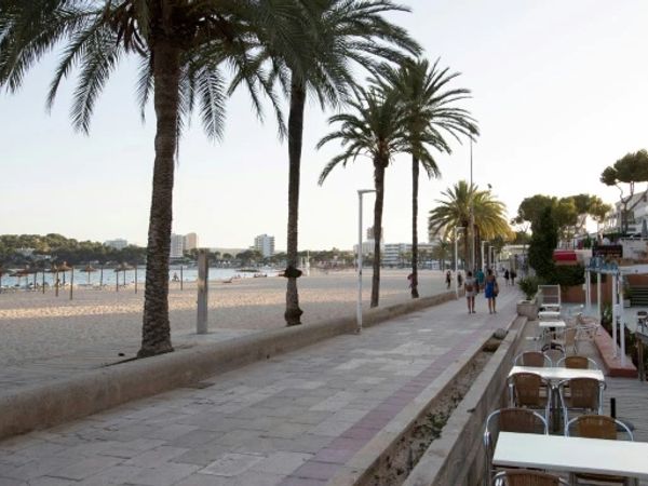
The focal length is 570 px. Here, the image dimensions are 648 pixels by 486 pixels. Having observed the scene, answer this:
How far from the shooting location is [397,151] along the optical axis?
2207cm

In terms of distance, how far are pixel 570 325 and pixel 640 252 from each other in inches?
1053

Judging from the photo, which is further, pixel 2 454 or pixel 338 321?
pixel 338 321

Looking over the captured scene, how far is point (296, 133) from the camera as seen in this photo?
48.1ft

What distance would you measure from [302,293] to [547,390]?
34092 mm

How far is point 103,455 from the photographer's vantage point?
5.11 metres

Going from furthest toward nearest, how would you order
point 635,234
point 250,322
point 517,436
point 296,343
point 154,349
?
point 635,234, point 250,322, point 296,343, point 154,349, point 517,436

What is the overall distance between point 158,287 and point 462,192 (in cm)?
3699

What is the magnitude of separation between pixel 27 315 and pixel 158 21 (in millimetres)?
17446

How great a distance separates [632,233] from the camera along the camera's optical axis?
56358mm

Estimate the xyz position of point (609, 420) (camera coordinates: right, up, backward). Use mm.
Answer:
(2326, -1447, -4515)

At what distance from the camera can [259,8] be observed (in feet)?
27.0

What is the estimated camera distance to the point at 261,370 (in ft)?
30.3

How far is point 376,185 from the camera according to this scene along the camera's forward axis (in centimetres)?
2158

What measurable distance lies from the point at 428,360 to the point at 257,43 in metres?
7.24

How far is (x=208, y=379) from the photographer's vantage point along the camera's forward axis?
8.56 meters

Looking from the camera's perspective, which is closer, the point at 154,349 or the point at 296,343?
the point at 154,349

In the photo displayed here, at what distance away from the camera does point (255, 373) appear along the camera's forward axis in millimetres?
9066

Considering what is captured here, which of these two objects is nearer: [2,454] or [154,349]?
[2,454]

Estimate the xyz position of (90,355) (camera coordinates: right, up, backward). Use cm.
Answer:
(-441, -214, -1120)

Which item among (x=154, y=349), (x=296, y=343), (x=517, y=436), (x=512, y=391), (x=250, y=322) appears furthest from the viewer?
(x=250, y=322)

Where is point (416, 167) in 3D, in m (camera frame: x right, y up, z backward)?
(4.10, 3.32, -25.10)

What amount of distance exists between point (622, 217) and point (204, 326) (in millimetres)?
70831
